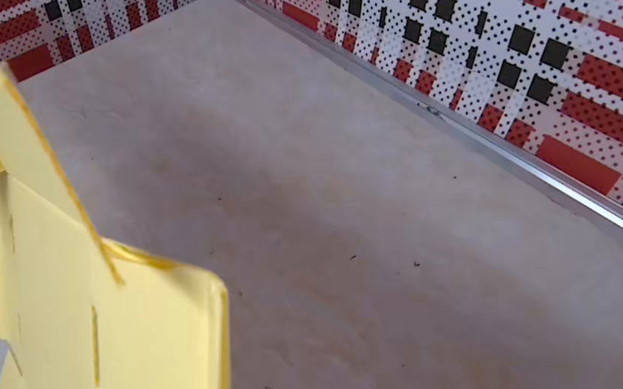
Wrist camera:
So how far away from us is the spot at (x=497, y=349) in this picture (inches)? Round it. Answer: 15 in
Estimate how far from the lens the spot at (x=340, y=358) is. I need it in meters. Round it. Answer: 0.36 m
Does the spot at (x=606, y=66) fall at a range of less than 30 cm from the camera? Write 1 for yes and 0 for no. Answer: 0
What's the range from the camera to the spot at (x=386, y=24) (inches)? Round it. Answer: 24 in
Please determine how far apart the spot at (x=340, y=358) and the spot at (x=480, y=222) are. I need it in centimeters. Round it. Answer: 17 cm
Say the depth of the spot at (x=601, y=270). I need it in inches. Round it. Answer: 17 in
